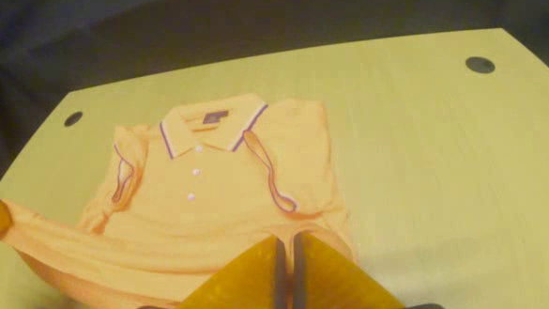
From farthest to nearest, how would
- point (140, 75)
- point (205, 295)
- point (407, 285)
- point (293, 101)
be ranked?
point (140, 75), point (293, 101), point (407, 285), point (205, 295)

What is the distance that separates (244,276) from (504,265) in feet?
0.828

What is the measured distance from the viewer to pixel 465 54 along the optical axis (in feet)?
1.412

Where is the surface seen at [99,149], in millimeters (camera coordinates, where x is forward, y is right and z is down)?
(459, -303, 2)

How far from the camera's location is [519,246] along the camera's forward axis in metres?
0.209

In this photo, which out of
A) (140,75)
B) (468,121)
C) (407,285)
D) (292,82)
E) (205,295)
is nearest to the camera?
(205,295)

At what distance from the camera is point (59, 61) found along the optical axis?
606mm

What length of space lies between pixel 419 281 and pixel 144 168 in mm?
372

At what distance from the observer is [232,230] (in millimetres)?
302

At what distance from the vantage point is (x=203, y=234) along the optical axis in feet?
0.998

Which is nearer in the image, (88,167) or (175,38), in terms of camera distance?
(88,167)

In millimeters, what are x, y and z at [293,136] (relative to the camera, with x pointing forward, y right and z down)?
(366, 23, -24)

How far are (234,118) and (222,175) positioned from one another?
107mm

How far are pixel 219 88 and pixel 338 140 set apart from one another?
10.04 inches

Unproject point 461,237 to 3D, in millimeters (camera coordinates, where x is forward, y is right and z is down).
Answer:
(241, 176, 99)

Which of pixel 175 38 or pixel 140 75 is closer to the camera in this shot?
pixel 175 38

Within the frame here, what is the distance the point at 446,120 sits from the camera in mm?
343

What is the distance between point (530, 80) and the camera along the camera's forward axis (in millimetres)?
342

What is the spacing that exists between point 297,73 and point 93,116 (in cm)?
43.1

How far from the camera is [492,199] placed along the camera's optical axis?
0.832 ft

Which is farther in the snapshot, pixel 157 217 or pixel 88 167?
pixel 88 167

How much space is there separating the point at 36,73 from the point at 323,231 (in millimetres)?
874

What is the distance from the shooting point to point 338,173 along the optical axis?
0.333m
